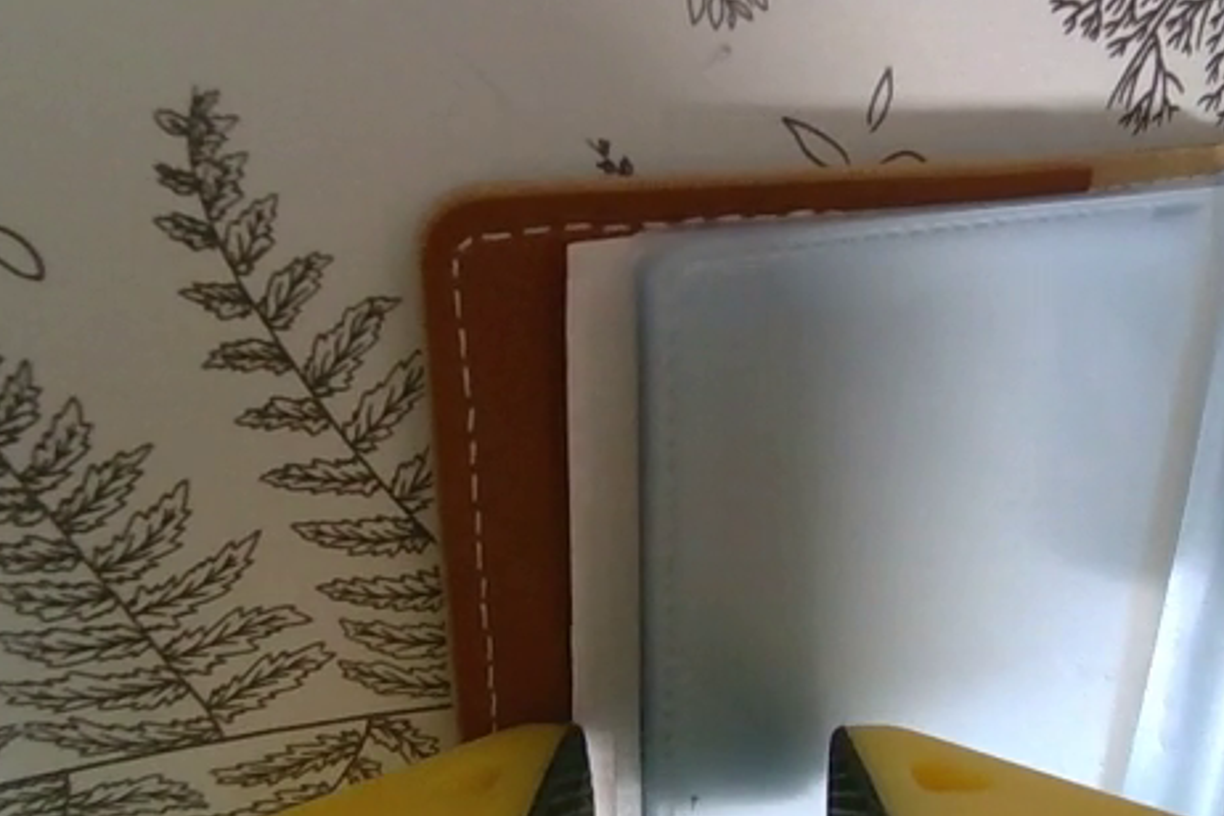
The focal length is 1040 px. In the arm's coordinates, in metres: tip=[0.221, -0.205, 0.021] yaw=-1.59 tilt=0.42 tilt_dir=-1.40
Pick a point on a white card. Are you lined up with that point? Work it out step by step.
White card: at (602, 496)
Going straight down, the gripper lands at: (689, 740)
Error right in the picture ≈ -0.007 m
Error up in the picture ≈ 0.027 m
Picture right, in the arm's axes = (cos(yaw), sin(yaw)) = (cos(-1.59), sin(-1.59)) = (-0.019, -1.000)
Picture up, in the arm's axes = (-sin(yaw), cos(yaw)) = (1.000, -0.019)
Move = error right × picture right + error up × picture up = -0.007 × (-0.019, -1.000) + 0.027 × (1.000, -0.019) = (0.027, 0.006) m
Goal = tip + move = (0.221, -0.205) + (0.027, 0.006) = (0.248, -0.199) m
Length of the move = √(0.027² + 0.006²) = 0.028 m
Lined up (within 0.02 m)? 0.028 ≥ 0.02, so no
